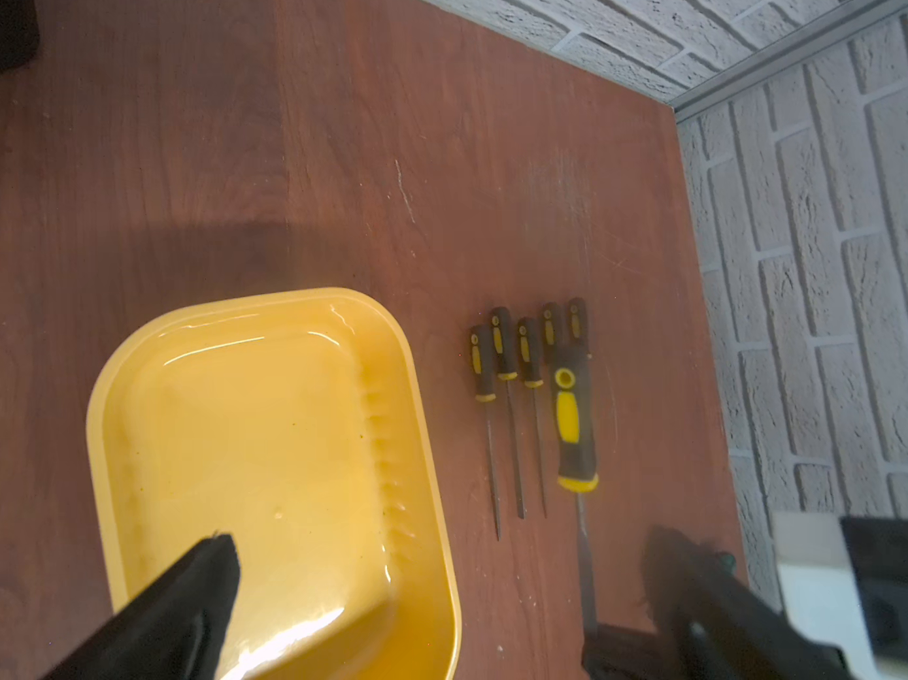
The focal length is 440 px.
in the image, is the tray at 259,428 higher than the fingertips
yes

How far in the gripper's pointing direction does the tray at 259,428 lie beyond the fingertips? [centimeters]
15.5 cm

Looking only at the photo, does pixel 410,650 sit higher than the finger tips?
no

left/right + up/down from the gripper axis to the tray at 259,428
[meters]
left: 0.119 m, down: 0.111 m

